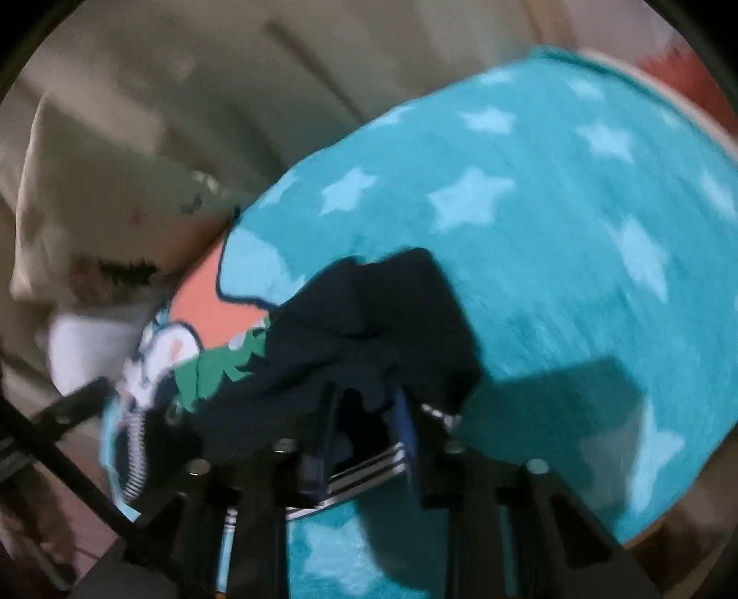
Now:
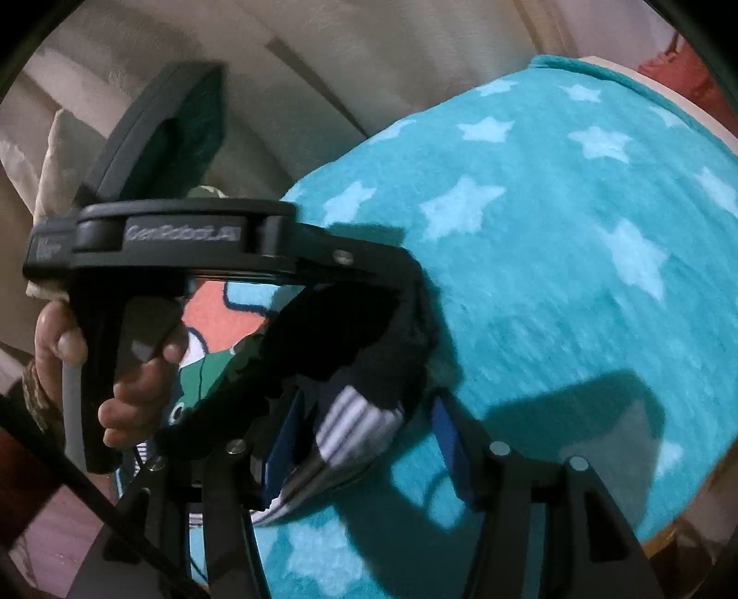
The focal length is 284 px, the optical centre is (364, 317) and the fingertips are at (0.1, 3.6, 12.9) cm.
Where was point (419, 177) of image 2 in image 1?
[424, 166]
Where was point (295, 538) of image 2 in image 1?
[312, 539]
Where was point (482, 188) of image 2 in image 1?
[491, 180]
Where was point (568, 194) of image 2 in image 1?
[576, 190]
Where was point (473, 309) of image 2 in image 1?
[491, 305]
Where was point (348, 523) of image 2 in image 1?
[370, 521]
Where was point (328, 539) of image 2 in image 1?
[348, 539]
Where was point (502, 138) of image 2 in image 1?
[507, 130]
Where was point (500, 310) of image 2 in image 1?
[518, 306]
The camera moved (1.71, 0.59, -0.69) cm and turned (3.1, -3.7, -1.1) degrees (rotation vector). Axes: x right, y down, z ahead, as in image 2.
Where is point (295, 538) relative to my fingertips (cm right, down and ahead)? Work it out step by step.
In image 1: (312, 539)
Lens distortion: too large to triangulate
Depth by eye ≈ 12.7 cm
Right of the camera ≈ -4.1 cm
Down from the camera ≈ 13.2 cm
Offset = (right, down, depth) − fingertips = (-4.1, 13.2, 12.7) − (0.1, 3.6, 12.9) = (-4.2, 9.6, -0.2) cm
Between the fingers? no
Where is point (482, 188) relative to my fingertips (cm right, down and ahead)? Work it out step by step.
In image 1: (491, 180)
Lens distortion: too large to triangulate
Depth by eye ≈ 16.5 cm
Right of the camera ≈ 7.9 cm
Down from the camera ≈ -8.6 cm
Offset = (right, down, depth) − fingertips = (7.9, -8.6, 16.5) − (0.1, 3.6, 12.9) = (7.8, -12.2, 3.6) cm
Between the fingers? no
